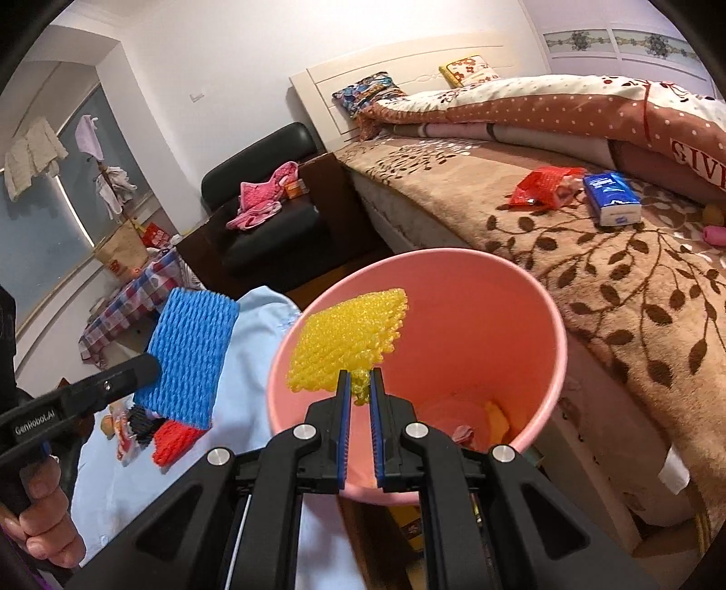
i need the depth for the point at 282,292 Roughly 55 in
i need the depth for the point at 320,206 Roughly 47 in
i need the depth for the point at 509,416 Roughly 12 in
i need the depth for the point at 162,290 Roughly 49 in
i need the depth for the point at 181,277 Roughly 50 in
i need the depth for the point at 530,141 Roughly 16 in
